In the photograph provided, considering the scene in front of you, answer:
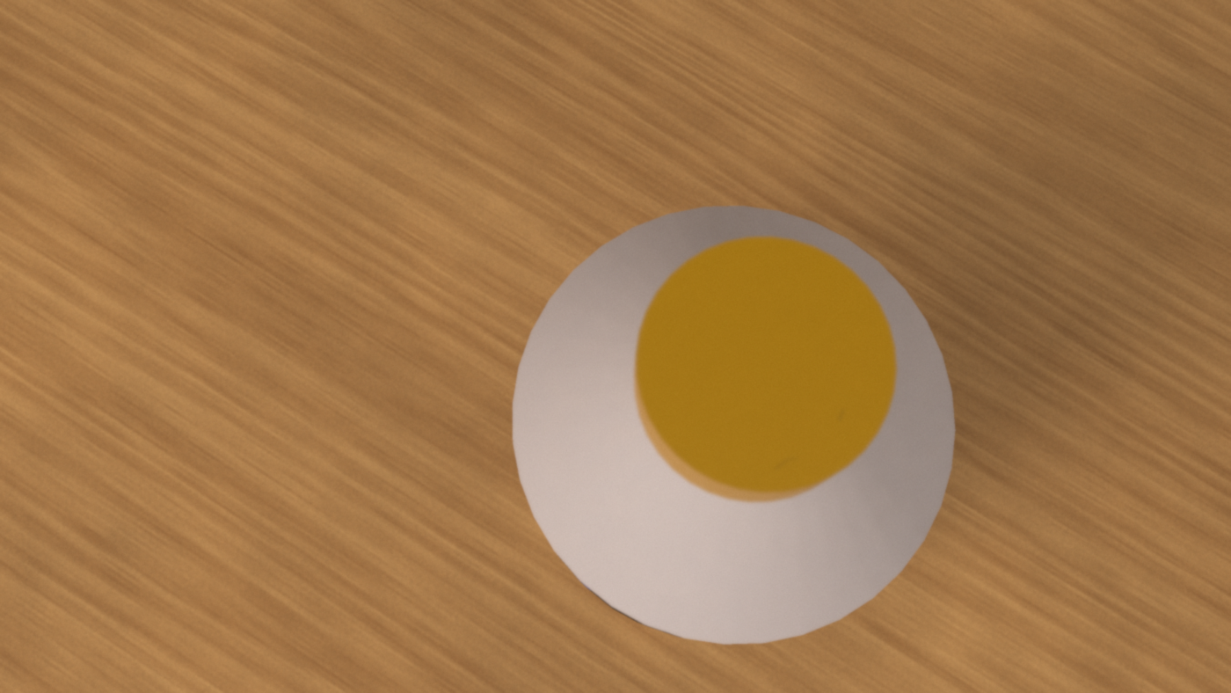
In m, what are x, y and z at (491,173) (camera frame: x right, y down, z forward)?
(-0.029, -0.040, 0.298)

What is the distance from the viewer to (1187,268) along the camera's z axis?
0.29 metres

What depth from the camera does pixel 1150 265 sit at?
0.29 m

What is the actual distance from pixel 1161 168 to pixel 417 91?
0.573 feet

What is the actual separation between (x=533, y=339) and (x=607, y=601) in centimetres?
4.0

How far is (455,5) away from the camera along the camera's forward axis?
0.31 m

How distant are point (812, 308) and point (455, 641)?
0.16m

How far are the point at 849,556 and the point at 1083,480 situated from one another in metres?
0.13

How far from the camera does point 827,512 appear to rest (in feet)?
0.55

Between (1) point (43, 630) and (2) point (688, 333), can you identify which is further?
(1) point (43, 630)

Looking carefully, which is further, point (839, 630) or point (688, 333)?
point (839, 630)

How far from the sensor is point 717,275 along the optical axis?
0.15 meters

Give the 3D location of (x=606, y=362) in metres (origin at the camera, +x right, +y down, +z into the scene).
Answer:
(-0.001, 0.002, 0.171)

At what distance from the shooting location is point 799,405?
5.77 inches

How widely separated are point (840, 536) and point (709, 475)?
34mm

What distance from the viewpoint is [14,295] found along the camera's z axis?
293 mm

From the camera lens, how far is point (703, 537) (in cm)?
16.7

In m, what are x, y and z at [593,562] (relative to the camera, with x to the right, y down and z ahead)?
(-0.003, 0.030, 0.181)

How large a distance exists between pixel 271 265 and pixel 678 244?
14.1cm

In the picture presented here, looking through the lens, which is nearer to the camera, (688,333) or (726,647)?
(688,333)

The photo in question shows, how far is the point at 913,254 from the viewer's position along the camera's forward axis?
11.59 inches
